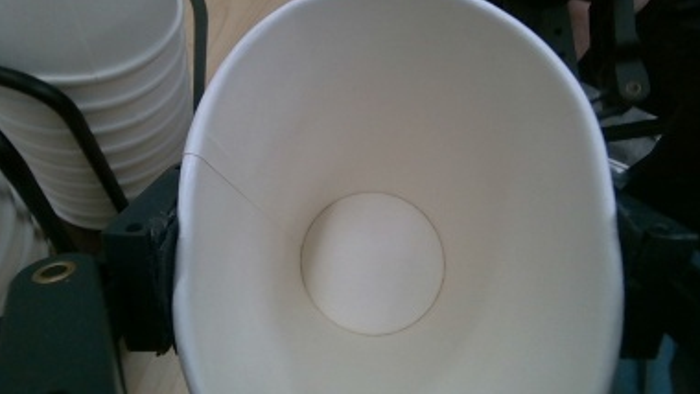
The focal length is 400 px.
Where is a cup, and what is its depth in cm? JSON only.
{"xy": [382, 229], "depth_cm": 15.0}
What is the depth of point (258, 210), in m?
0.10
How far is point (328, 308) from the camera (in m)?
0.14
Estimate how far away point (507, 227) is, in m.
0.10
